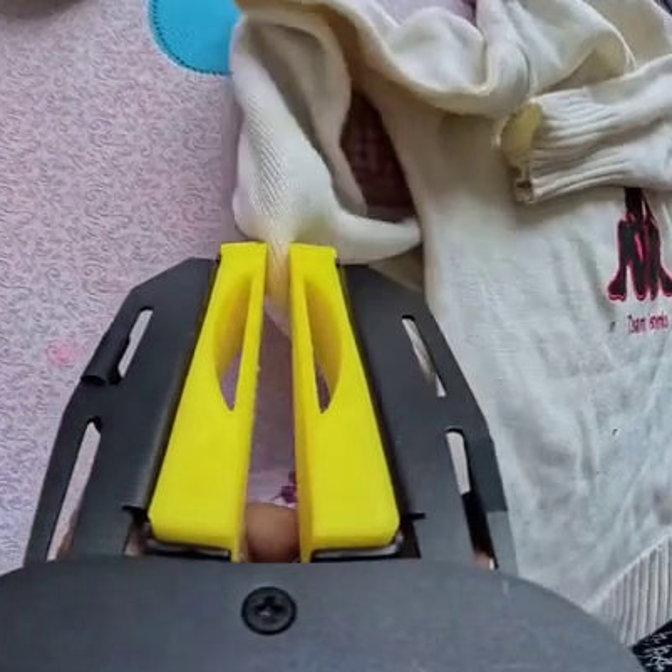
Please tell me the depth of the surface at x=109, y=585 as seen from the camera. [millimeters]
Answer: 52
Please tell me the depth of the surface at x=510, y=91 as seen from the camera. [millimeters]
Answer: 229
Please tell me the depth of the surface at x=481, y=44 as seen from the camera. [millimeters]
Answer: 234
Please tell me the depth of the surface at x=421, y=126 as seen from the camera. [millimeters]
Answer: 258
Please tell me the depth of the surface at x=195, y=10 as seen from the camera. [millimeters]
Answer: 231
